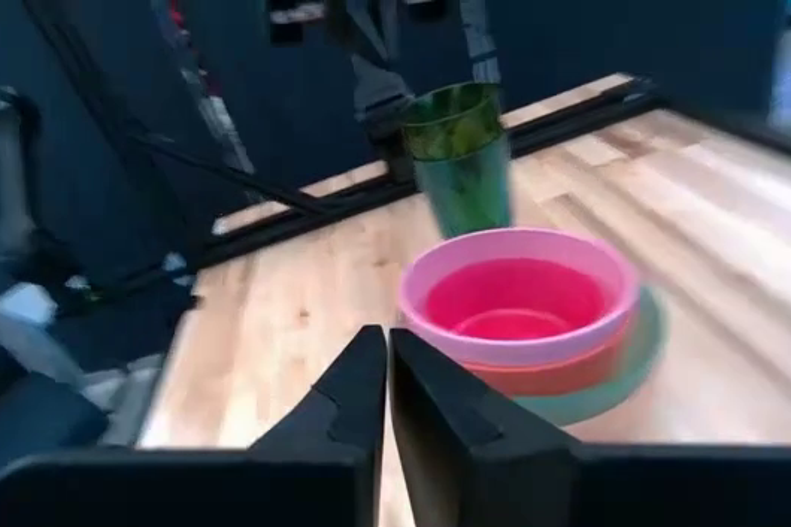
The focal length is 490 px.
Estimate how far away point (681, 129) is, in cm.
63.6
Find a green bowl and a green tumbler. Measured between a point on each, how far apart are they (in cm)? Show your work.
Green bowl: at (566, 409), depth: about 26.8 cm
Green tumbler: at (455, 136), depth: about 40.1 cm
Gap in the image plane: about 19.0 cm
Depth gap = 40.1 - 26.8 = 13.3 cm
Straight-line distance = sqrt(gap in the image plane^2 + depth gap^2) = sqrt(19.0^2 + 13.3^2) = 23.2 cm
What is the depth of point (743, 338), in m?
0.360
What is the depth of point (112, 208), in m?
1.593
